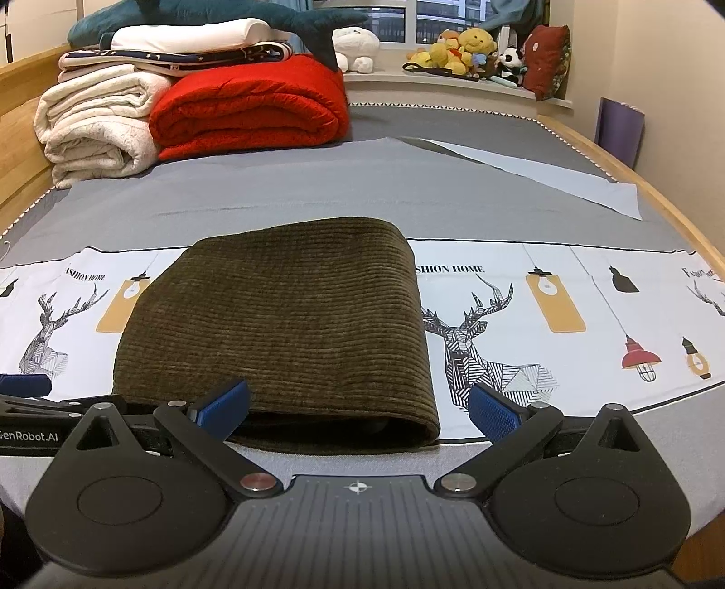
### Compare the bed at (290, 190) with pixel (394, 80): which one is closer to the camera?
the bed at (290, 190)

### Which object lies further away from the lens, pixel (567, 203) or pixel (383, 458)?
pixel (567, 203)

### depth of pixel (406, 350)
Use cm.
approx. 27.2 centimetres

### checking depth order, pixel (425, 349) or pixel (291, 213) nearer the camera?
pixel (425, 349)

### How far away from the viewer does pixel (604, 283) sit, in cm?
approx. 42.1 centimetres

